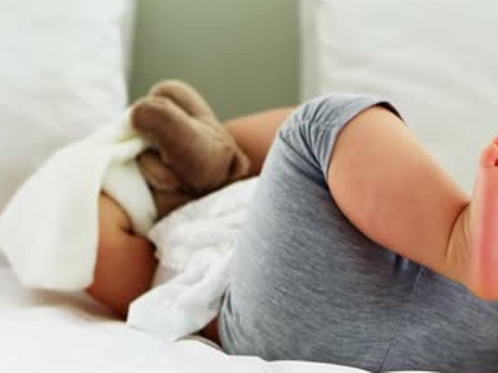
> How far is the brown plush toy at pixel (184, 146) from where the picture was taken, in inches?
56.5 in
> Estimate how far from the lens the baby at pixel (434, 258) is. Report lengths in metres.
1.129 m
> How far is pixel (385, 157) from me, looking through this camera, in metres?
1.143 m
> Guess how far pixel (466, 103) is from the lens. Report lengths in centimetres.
165.3 cm
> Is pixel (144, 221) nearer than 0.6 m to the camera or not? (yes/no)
No
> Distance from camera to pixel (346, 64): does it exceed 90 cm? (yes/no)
Yes
